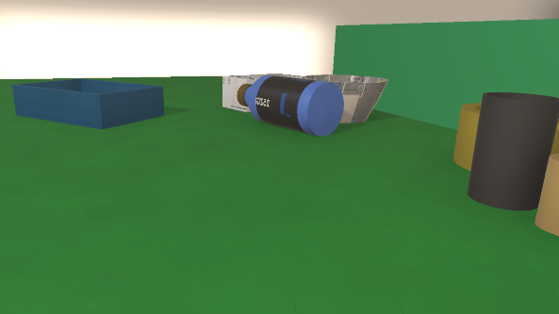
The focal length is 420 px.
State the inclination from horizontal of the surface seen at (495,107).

90 deg

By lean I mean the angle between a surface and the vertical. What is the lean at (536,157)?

1 deg

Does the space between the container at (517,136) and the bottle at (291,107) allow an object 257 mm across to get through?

No

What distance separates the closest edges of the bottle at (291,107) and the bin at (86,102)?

97 mm

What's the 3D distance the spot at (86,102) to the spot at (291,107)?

232 mm

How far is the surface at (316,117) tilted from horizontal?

90 deg

